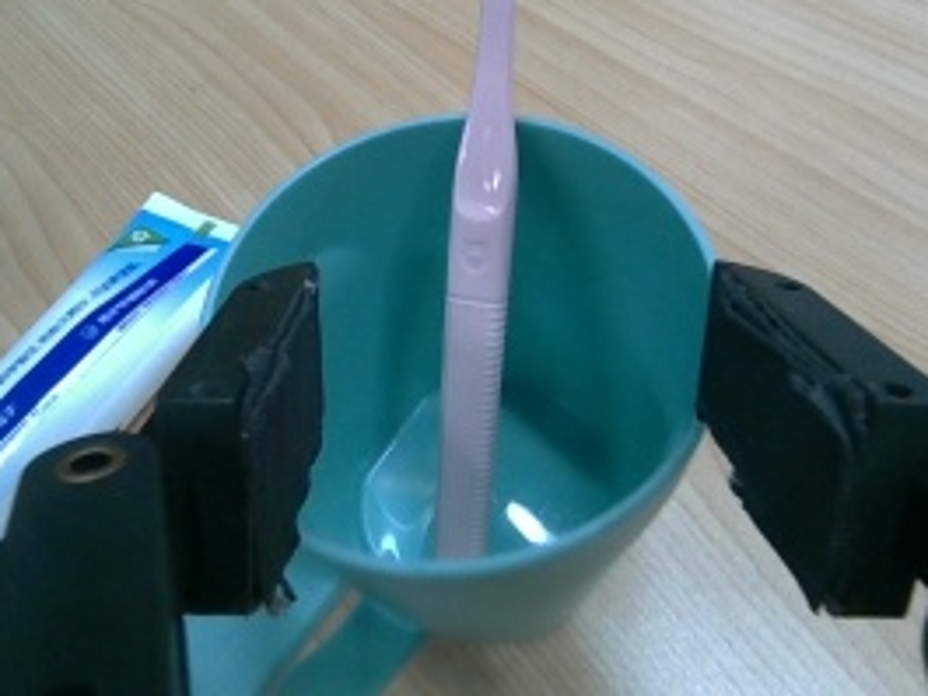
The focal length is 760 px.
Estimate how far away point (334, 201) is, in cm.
15.2
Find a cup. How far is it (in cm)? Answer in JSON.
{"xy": [611, 278], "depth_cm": 16.1}
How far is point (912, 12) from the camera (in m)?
0.300
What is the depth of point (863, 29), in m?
0.296
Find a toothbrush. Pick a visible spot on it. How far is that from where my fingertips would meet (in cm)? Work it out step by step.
Where the fingertips would meet: at (507, 320), depth ≈ 11.2 cm
Toothbrush: at (488, 176), depth ≈ 14.2 cm
Ahead = object depth − fingertip depth = 14.2 − 11.2 = 3.0 cm
Right of the fingertips ≈ -0.1 cm
Down from the fingertips ≈ -2.5 cm
Total distance = √(ahead² + right² + down²) = √(3.0² + (-0.1)² + (-2.5)²) = 3.9 cm
